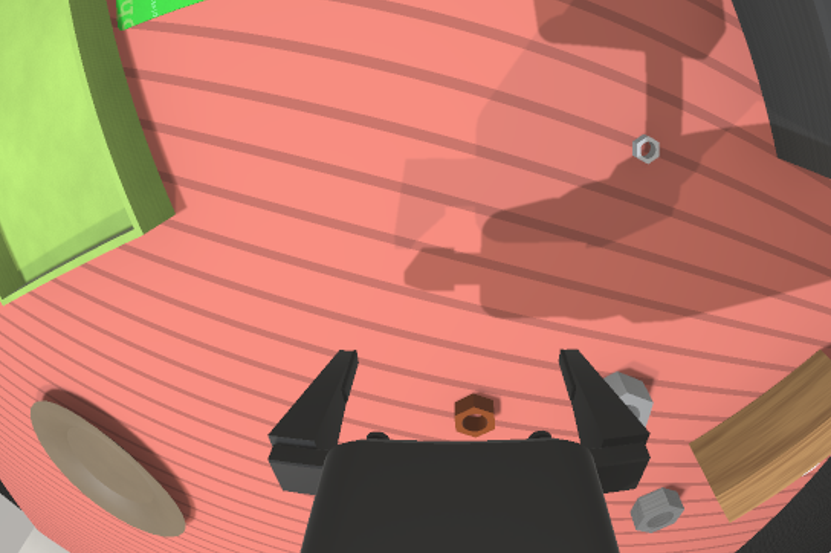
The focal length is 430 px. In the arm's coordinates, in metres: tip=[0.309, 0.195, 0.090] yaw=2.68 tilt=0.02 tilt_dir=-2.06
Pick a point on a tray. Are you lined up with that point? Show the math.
Tray: pixel (45, 115)
Going straight down, the gripper lands at: (458, 288)
Offset right in the image ≈ -0.212 m
Offset up in the image ≈ 0.092 m
Image right, in the arm's axes = (cos(yaw), sin(yaw)) = (cos(2.68), sin(2.68)) = (-0.895, 0.445)
Image up, in the arm's axes = (-sin(yaw), cos(yaw)) = (-0.445, -0.895)
Move = offset right × image right + offset up × image up = -0.212 × (-0.895, 0.445) + 0.092 × (-0.445, -0.895) = (0.149, -0.177) m
Goal = tip + move = (0.309, 0.195) + (0.149, -0.177) = (0.458, 0.018) m
Length of the move = √(0.149² + (-0.177)²) = 0.231 m
Lined up (within 0.02 m)? 0.231 ≥ 0.02, so no
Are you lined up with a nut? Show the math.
Nut: pixel (474, 422)
Going straight down, the gripper lands at: (458, 288)
Offset right in the image ≈ 0.007 m
Offset up in the image ≈ -0.076 m
Image right, in the arm's axes = (cos(yaw), sin(yaw)) = (cos(2.68), sin(2.68)) = (-0.895, 0.445)
Image up, in the arm's axes = (-sin(yaw), cos(yaw)) = (-0.445, -0.895)
Move = offset right × image right + offset up × image up = 0.007 × (-0.895, 0.445) + (-0.076) × (-0.445, -0.895) = (0.028, 0.071) m
Goal = tip + move = (0.309, 0.195) + (0.028, 0.071) = (0.337, 0.266) m
Length of the move = √(0.028² + 0.071²) = 0.076 m
Lined up (within 0.02 m)? 0.076 ≥ 0.02, so no
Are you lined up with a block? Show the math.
Block: pixel (779, 436)
Going straight down, the gripper lands at: (458, 288)
Offset right in the image ≈ 0.183 m
Offset up in the image ≈ -0.088 m
Image right, in the arm's axes = (cos(yaw), sin(yaw)) = (cos(2.68), sin(2.68)) = (-0.895, 0.445)
Image up, in the arm's axes = (-sin(yaw), cos(yaw)) = (-0.445, -0.895)
Move = offset right × image right + offset up × image up = 0.183 × (-0.895, 0.445) + (-0.088) × (-0.445, -0.895) = (-0.125, 0.160) m
Goal = tip + move = (0.309, 0.195) + (-0.125, 0.160) = (0.184, 0.355) m
Length of the move = √((-0.125)² + 0.160²) = 0.203 m
Lined up (within 0.02 m)? 0.203 ≥ 0.02, so no
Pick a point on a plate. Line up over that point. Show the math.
Plate: pixel (104, 471)
Going straight down, the gripper lands at: (458, 288)
Offset right in the image ≈ -0.309 m
Offset up in the image ≈ -0.194 m
Image right, in the arm's axes = (cos(yaw), sin(yaw)) = (cos(2.68), sin(2.68)) = (-0.895, 0.445)
Image up, in the arm's axes = (-sin(yaw), cos(yaw)) = (-0.445, -0.895)
Move = offset right × image right + offset up × image up = -0.309 × (-0.895, 0.445) + (-0.194) × (-0.445, -0.895) = (0.363, 0.036) m
Goal = tip + move = (0.309, 0.195) + (0.363, 0.036) = (0.672, 0.231) m
Length of the move = √(0.363² + 0.036²) = 0.365 m
Lined up already (within 0.02 m)? 0.365 ≥ 0.02, so no
